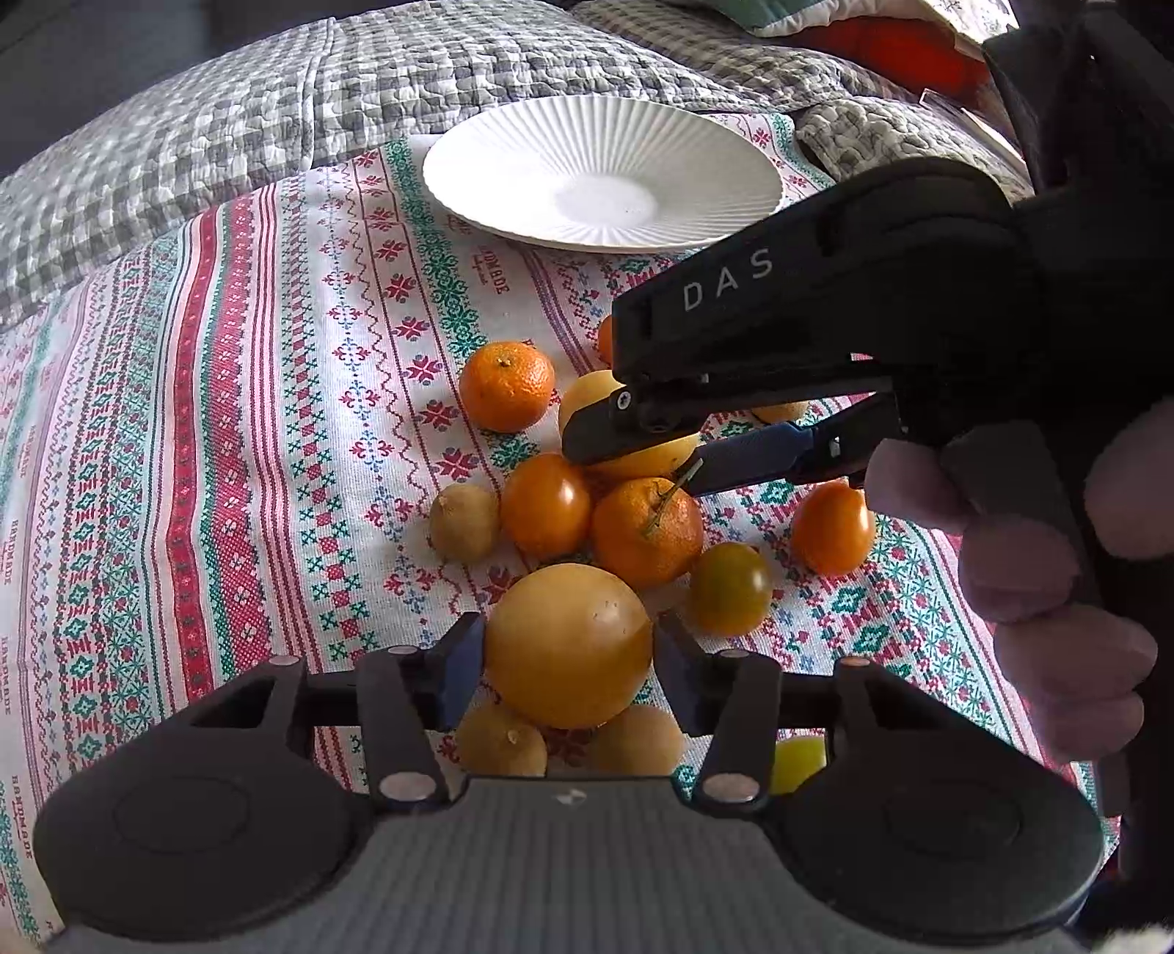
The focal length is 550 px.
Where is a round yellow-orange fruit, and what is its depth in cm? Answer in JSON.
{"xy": [569, 634], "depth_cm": 14.4}
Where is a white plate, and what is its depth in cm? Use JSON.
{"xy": [593, 173], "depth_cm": 31.5}
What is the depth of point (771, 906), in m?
0.040
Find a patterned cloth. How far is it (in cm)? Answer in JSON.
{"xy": [234, 428], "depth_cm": 20.8}
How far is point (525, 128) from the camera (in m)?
0.310
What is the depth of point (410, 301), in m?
0.256
